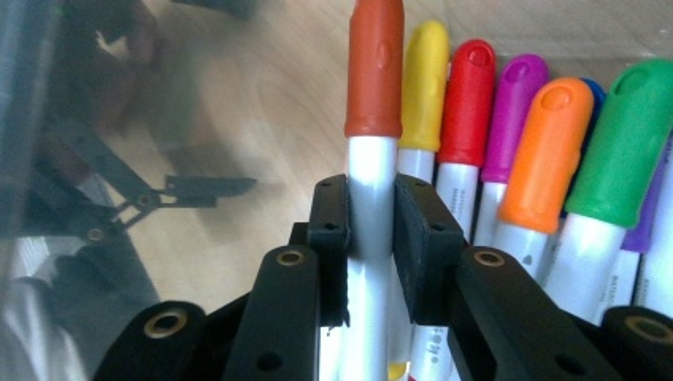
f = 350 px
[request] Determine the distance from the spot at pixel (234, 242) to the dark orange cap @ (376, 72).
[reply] I'd say 12.9 centimeters.
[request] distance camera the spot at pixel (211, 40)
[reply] It's 20.1 centimeters away.
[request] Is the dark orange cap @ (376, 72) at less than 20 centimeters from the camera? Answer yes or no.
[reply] Yes
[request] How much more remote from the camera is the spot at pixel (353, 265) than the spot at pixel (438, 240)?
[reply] I'd say 2.2 centimeters.
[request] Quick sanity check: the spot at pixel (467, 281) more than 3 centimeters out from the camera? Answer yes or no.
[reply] Yes
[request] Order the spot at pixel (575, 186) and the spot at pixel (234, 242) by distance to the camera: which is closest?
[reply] The spot at pixel (575, 186) is nearer.
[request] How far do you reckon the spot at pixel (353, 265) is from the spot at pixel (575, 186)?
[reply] About 7.1 centimeters apart.
